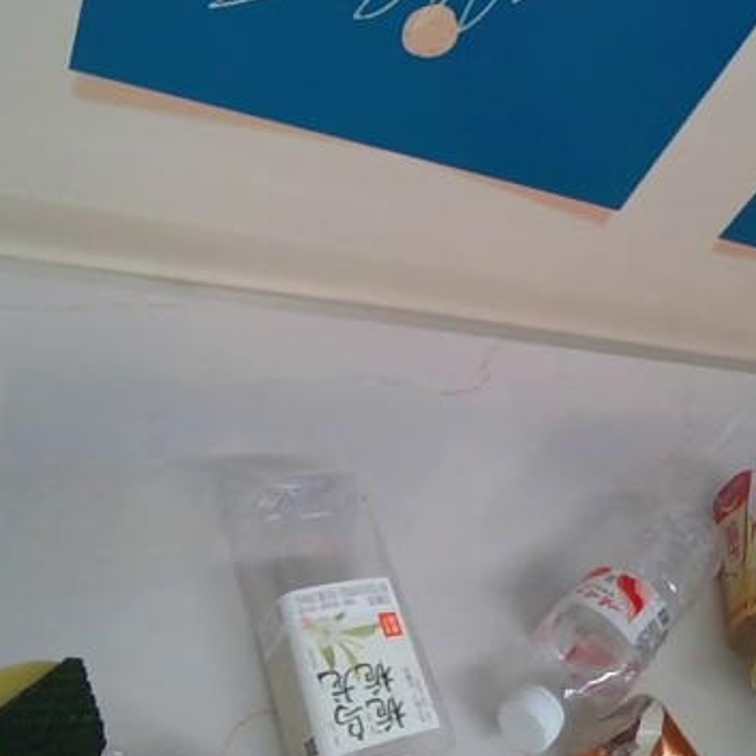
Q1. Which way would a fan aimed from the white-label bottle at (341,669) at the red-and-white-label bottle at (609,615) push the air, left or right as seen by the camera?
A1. Right.

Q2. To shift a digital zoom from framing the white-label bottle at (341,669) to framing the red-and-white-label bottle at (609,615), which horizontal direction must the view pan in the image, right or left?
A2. Right.

